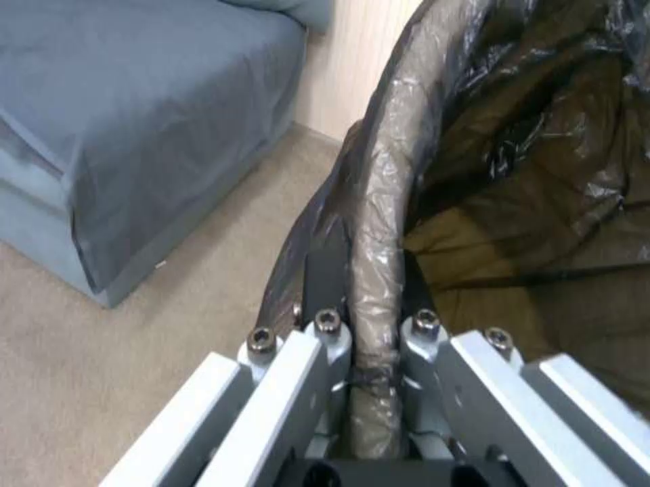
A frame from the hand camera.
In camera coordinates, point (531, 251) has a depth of 216mm.
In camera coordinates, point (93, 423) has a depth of 499mm.
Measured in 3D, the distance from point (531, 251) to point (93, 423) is 602mm.
